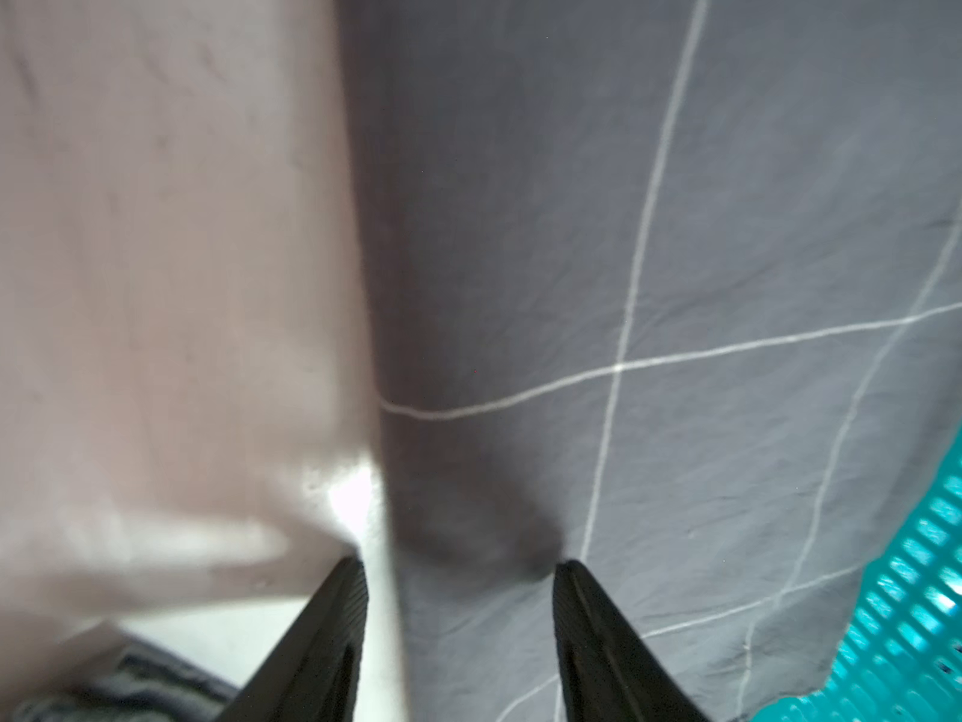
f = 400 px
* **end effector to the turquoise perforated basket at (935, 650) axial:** 2.5 centimeters
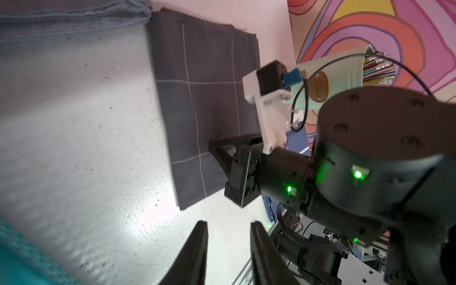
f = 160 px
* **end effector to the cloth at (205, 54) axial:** 20.9 centimeters
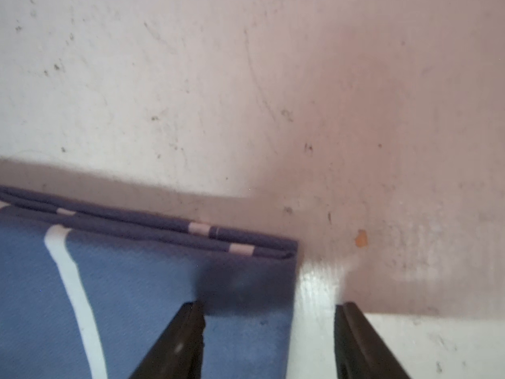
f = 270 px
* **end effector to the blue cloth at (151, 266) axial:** 0.8 centimeters
